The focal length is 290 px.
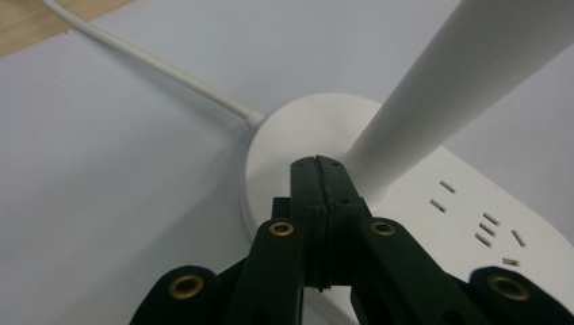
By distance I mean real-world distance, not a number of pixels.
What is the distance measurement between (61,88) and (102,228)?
0.278 ft

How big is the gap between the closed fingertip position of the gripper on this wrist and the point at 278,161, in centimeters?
2.2

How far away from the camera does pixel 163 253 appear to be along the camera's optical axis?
0.434ft

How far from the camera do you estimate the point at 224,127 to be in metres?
0.167

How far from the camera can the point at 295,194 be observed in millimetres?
82

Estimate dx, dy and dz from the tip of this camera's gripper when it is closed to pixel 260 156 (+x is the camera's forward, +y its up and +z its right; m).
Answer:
(0.016, 0.010, -0.021)

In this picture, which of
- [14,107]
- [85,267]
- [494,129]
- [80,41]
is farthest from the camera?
[494,129]

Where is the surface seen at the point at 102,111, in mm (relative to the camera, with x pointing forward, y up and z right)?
(157, 28, -100)

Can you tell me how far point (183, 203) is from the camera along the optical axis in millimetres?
144

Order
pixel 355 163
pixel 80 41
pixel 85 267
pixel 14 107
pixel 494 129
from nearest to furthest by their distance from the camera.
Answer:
pixel 355 163 → pixel 85 267 → pixel 14 107 → pixel 80 41 → pixel 494 129

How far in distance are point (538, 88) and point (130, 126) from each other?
0.999ft

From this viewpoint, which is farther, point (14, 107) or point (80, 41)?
point (80, 41)

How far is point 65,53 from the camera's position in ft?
0.556

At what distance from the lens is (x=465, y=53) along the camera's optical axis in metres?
0.063

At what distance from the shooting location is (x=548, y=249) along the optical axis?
0.445 feet

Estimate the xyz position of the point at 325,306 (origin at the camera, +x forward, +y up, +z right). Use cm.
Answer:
(9.8, -4.8, 1.3)

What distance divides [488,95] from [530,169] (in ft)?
0.580

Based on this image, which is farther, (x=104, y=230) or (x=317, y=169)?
(x=104, y=230)

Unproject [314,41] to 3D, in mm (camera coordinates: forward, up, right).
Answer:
(215, 89, 20)

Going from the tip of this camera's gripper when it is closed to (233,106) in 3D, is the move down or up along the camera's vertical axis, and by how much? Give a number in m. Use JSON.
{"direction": "up", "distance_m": 0.037}

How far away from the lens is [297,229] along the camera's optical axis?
0.070 m

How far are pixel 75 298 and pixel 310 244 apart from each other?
0.107 m

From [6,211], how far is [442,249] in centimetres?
19.0

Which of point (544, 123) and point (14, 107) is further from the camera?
point (544, 123)

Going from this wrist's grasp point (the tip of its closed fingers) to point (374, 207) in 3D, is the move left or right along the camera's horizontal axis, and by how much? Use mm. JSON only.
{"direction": "right", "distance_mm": 28}

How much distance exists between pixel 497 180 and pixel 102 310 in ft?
0.747

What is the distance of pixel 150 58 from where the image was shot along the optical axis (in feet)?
0.557
